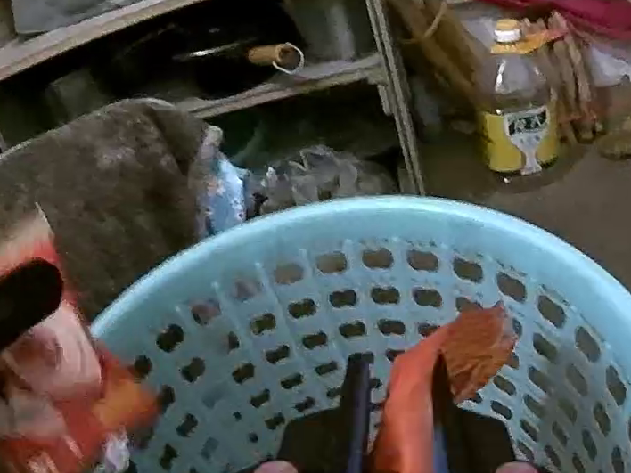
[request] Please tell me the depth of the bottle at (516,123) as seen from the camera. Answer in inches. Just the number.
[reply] 39.5
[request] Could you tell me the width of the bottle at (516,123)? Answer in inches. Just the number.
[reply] 5.3
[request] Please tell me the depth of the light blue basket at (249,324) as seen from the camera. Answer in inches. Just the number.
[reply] 11.1
